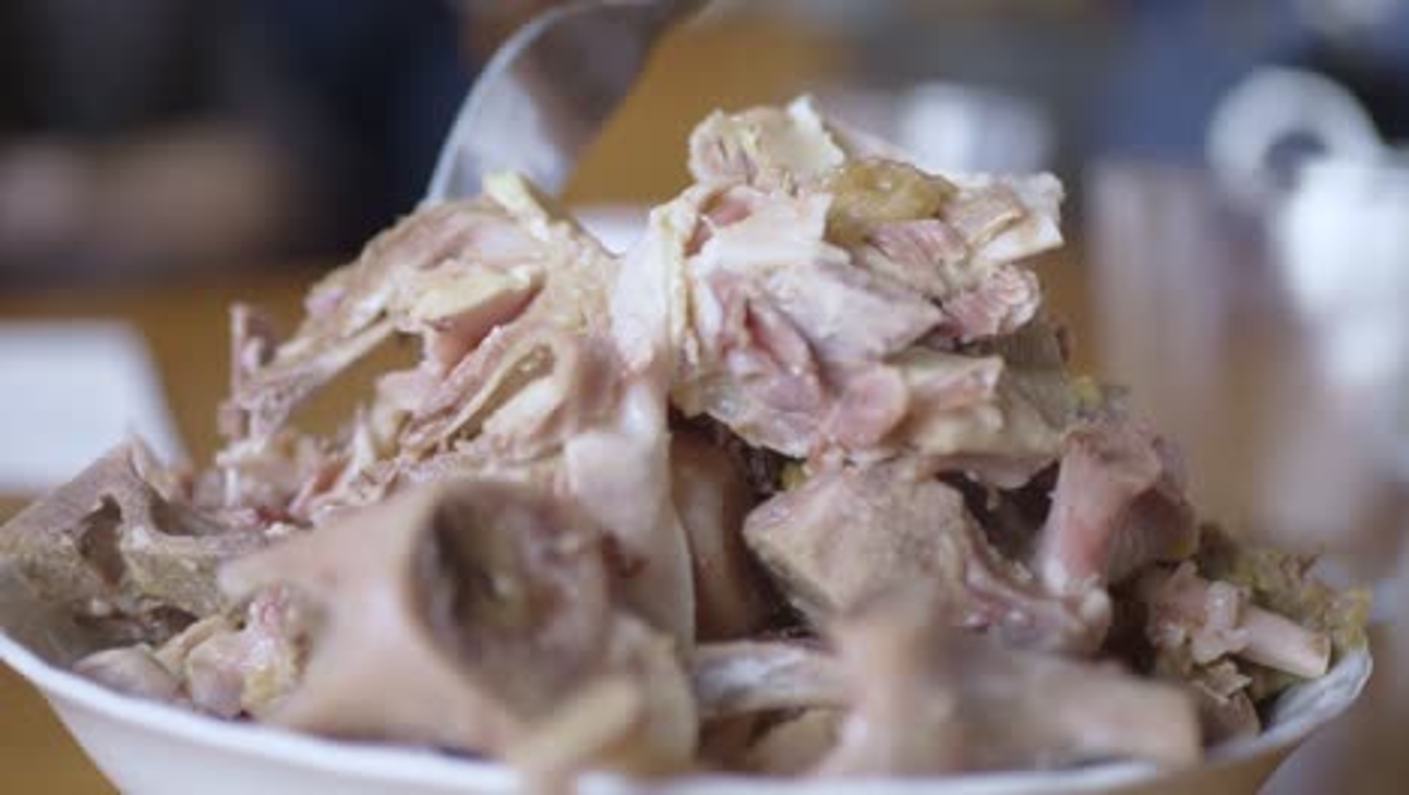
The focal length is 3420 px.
Of the meat chunk located at [453, 618] and the surface at [534, 103], the camera is farther from the surface at [534, 103].
Measured from the camera, the surface at [751, 447] is 0.701 metres away.
The range from the camera to the surface at [1007, 296] is 0.699 metres.
The actual distance between the surface at [534, 103] and the meat chunk located at [453, 618] is close to 0.239 metres.
The vector from the surface at [504, 408] to the surface at [751, 447] has a length of 0.052 metres.
The photo places the surface at [504, 408] at a depth of 0.690 metres.
